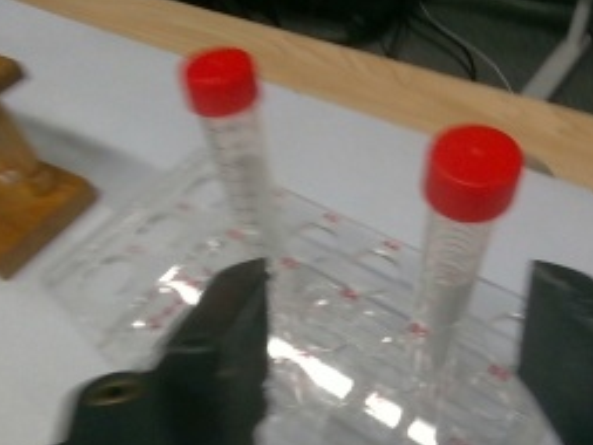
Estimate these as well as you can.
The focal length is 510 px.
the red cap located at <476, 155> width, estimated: 1.8 cm.
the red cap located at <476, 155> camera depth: 10.8 cm.
